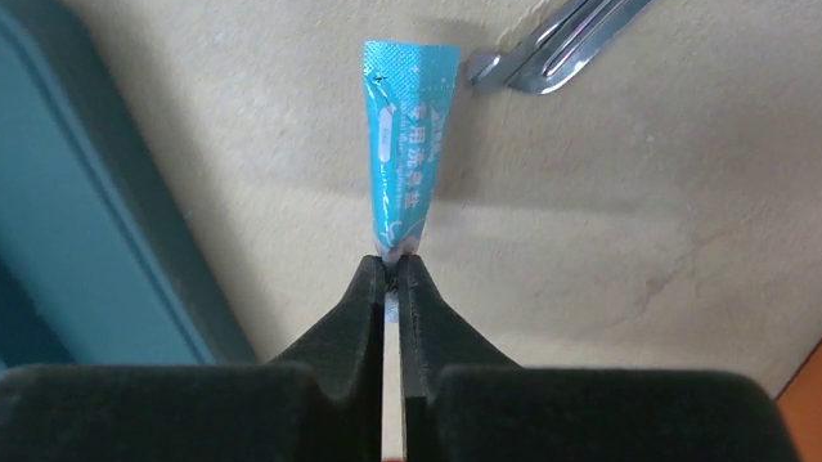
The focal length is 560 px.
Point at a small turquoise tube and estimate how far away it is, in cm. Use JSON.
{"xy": [409, 71], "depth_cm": 12.0}
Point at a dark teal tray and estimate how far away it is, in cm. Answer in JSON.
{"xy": [22, 260], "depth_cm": 19.2}
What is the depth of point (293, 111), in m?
0.158
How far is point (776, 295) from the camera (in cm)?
17.7
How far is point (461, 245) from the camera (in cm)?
17.6
